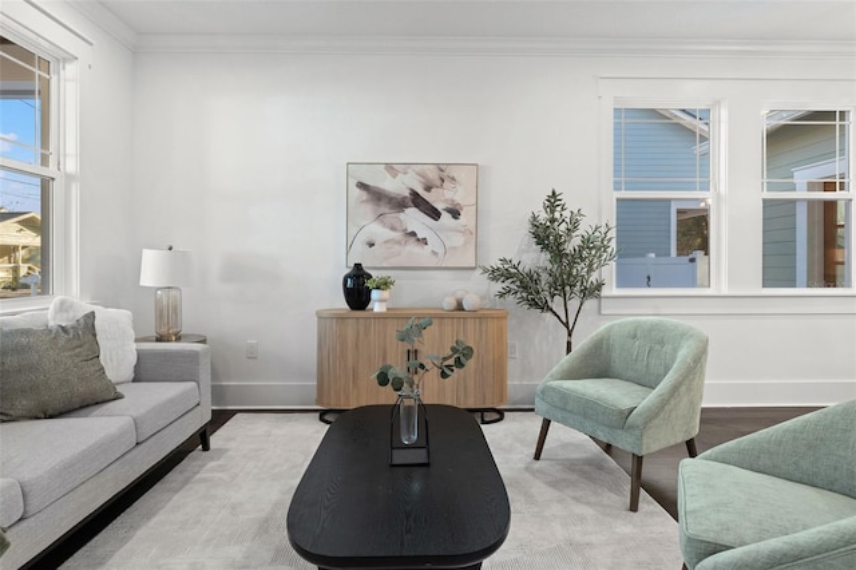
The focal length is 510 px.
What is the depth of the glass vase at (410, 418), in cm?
199.5
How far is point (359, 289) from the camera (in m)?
3.648
